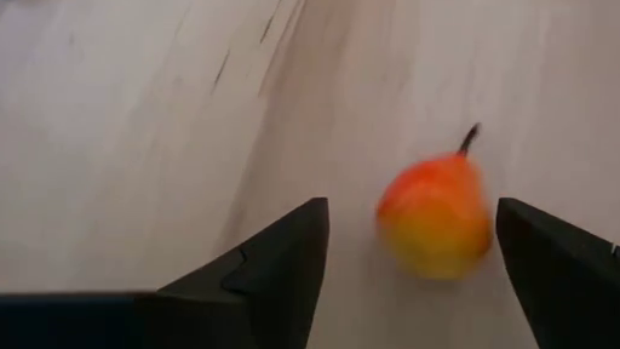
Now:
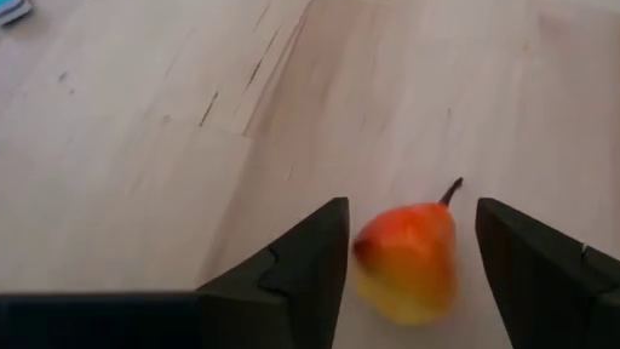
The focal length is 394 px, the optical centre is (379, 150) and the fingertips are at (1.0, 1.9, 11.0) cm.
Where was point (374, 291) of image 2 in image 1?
[395, 245]
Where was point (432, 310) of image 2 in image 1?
[458, 264]
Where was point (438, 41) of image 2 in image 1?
out of view
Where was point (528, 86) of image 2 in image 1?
[556, 34]
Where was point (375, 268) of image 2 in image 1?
[396, 225]
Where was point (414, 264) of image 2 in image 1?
[435, 218]
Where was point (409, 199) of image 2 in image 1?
[428, 153]
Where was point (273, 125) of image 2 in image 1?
[288, 84]
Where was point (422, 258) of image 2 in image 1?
[443, 211]
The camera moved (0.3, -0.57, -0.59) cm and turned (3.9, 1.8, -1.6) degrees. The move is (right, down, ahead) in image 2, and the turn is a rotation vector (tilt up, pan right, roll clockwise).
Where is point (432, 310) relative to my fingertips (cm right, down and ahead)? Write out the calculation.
Match in image 1: (458, 264)
Lens distortion: small
Corrected for the turn = (458, 264) rotated by (-3.9, -1.8, 1.6) degrees = (443, 295)
Disparity in y = 295 - 310 = -15 px
Pixels from centre = 295 - 150 = 145 px
Depth = (focal length * move down - pixels from centre * move ahead) / disparity = (394 * (-0.57) - 145 * (-0.59)) / (-15) = (-224.58 - (-85.55)) / (-15) = -139.03 / (-15) = 9.3 cm
Right of the camera = (x - centre x) * depth / focal length = (432 - 379) * 9.3 / 394 = 1.3 cm
Down from the camera = (y - centre y) * depth / focal length = (310 - 150) * 9.3 / 394 = 3.8 cm
From the fingertips = (right, down, depth) - fingertips = (1.3, 3.8, 9.3) - (1.0, 1.9, 11.0) = (0.3, 1.9, -1.7) cm
Would closing now pinch that exact spot? maybe
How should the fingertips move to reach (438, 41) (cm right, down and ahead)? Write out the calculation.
Match in image 1: out of view, so can't triangulate
Depth ~ 15.8 cm
Right of the camera = (x - centre x) * depth / focal length = (438 - 379) * 15.8 / 394 = 2.4 cm
Down from the camera = (y - centre y) * depth / focal length = (41 - 150) * 15.8 / 394 = -4.4 cm
From the fingertips = (right, down, depth) - fingertips = (2.4, -4.4, 15.8) - (1.0, 1.9, 11.0) = (1.4, -6.3, 4.8) cm
Would closing now pinch that exact spot? no
